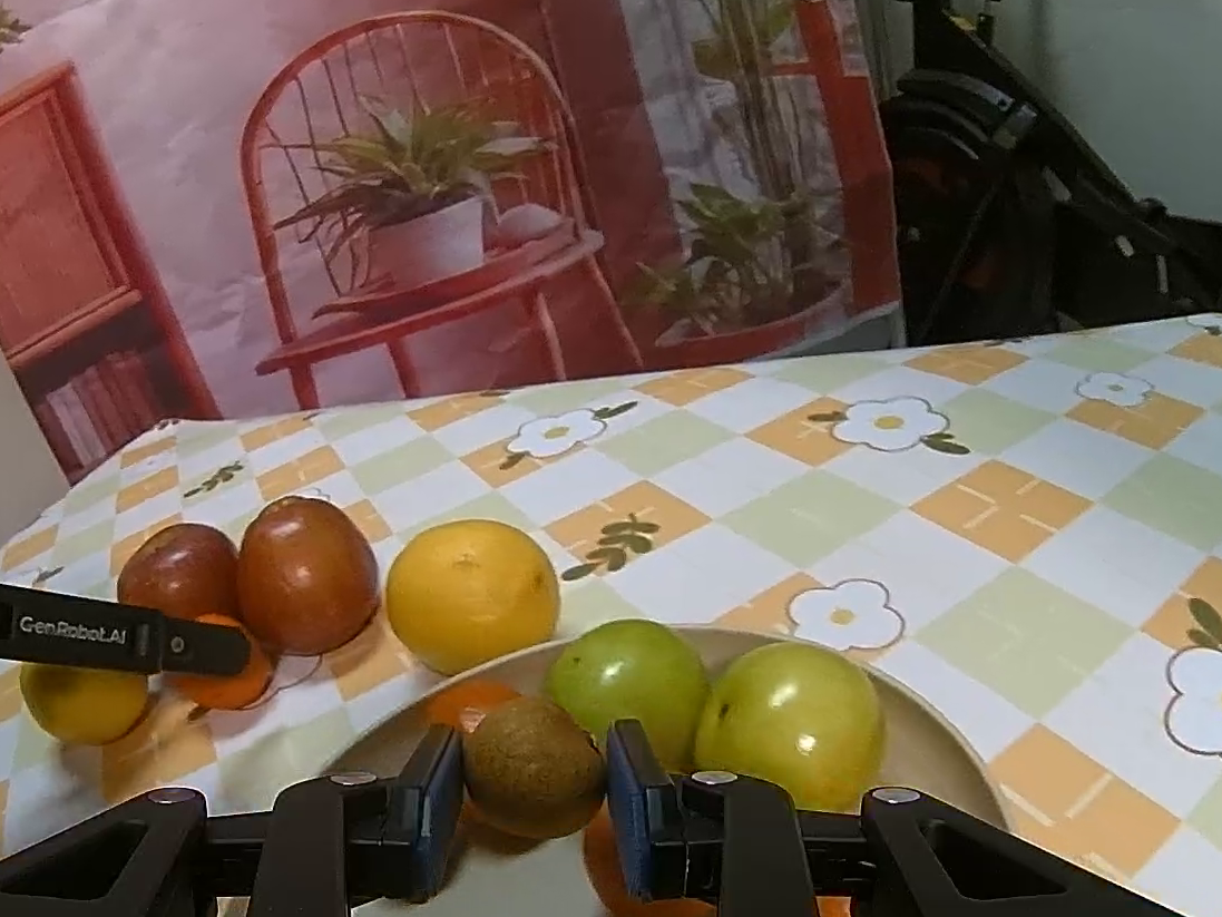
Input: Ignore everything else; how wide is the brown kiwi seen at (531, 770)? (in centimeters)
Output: 2.5 centimetres
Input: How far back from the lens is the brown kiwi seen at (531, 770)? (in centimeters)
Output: 13.5 centimetres
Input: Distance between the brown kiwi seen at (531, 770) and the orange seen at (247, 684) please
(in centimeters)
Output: 21.1 centimetres
